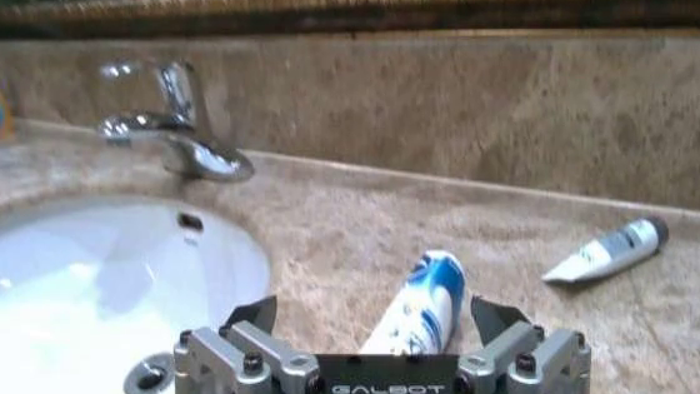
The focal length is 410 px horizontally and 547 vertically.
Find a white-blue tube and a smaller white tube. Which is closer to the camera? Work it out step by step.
White-blue tube: pixel (423, 300), depth ≈ 25.3 cm
Smaller white tube: pixel (606, 250), depth ≈ 31.8 cm
Comparison: 25.3 < 31.8
Closer: white-blue tube
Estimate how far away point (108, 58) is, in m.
0.698
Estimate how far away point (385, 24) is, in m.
0.469
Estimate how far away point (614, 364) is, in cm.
25.4
